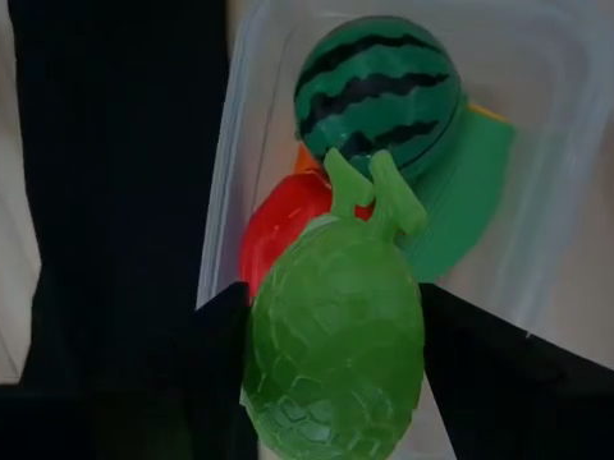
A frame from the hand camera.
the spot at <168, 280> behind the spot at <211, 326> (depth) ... 193 mm
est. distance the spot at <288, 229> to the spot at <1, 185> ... 273 mm
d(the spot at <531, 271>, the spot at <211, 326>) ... 187 mm
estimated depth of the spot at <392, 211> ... 91 mm
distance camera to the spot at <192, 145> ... 248 mm
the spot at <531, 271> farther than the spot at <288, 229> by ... 44 mm
